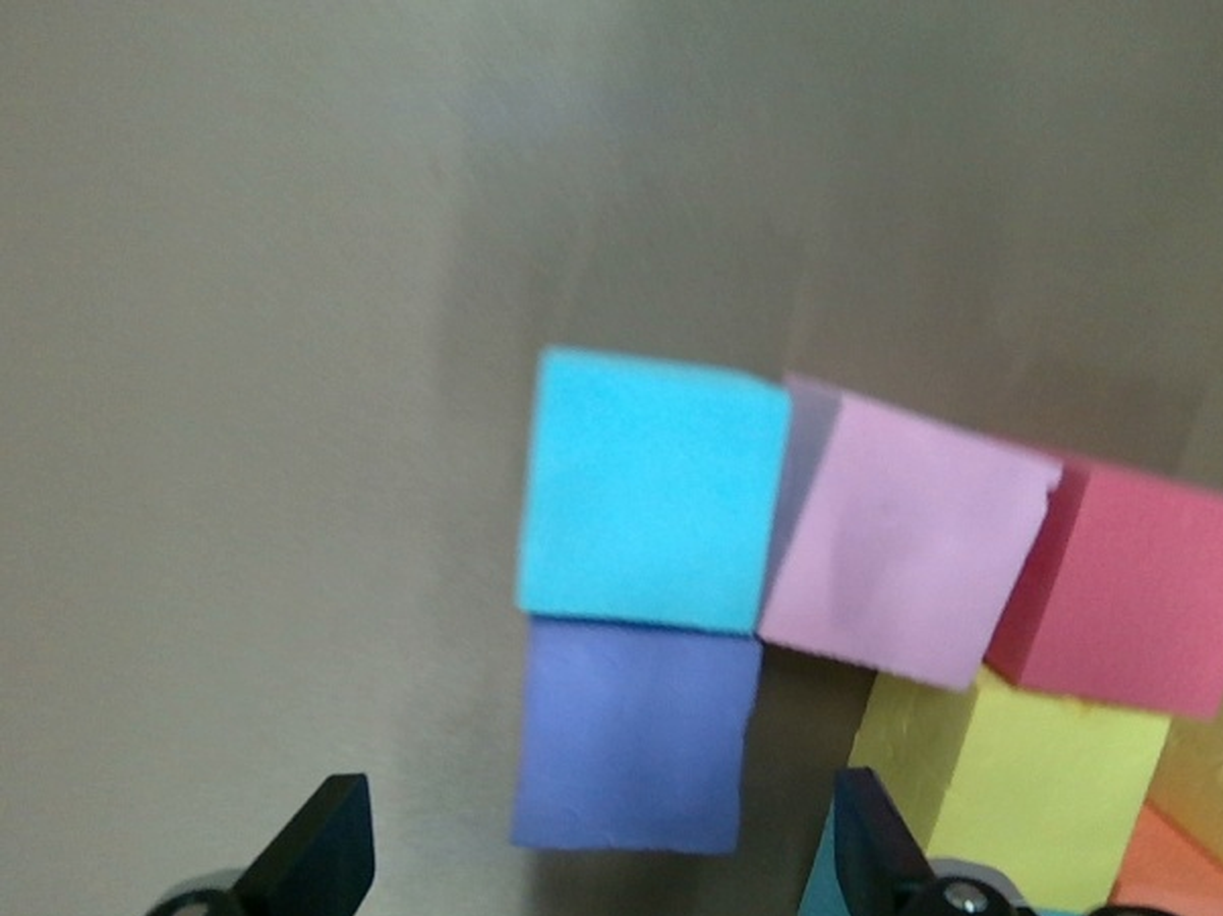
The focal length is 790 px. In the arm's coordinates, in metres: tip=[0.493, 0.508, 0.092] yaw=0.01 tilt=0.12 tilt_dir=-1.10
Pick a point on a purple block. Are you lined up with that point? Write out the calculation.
Purple block: pixel (635, 711)
Where the gripper would land: (604, 717)
Offset right in the image ≈ 0.008 m
Offset up in the image ≈ 0.001 m
Image right, in the arm's axes = (cos(yaw), sin(yaw)) = (cos(0.01), sin(0.01)) = (1.000, 0.010)
Image up, in the arm's axes = (-sin(yaw), cos(yaw)) = (-0.010, 1.000)
Move = offset right × image right + offset up × image up = 0.008 × (1.000, 0.010) + 0.001 × (-0.010, 1.000) = (0.008, 0.001) m
Target = tip + move = (0.493, 0.508) + (0.008, 0.001) = (0.501, 0.509) m
Distance to move = √(0.008² + 0.001²) = 0.008 m
Lined up (within 0.02 m)? 0.008 < 0.02, so yes
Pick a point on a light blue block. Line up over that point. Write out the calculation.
Light blue block: pixel (658, 456)
Where the gripper would land: (604, 717)
Offset right in the image ≈ 0.014 m
Offset up in the image ≈ 0.062 m
Image right, in the arm's axes = (cos(yaw), sin(yaw)) = (cos(0.01), sin(0.01)) = (1.000, 0.010)
Image up, in the arm's axes = (-sin(yaw), cos(yaw)) = (-0.010, 1.000)
Move = offset right × image right + offset up × image up = 0.014 × (1.000, 0.010) + 0.062 × (-0.010, 1.000) = (0.013, 0.062) m
Target = tip + move = (0.493, 0.508) + (0.013, 0.062) = (0.506, 0.570) m
Distance to move = √(0.013² + 0.062²) = 0.063 m
Lined up before moving (within 0.02 m)? 0.063 ≥ 0.02, so no
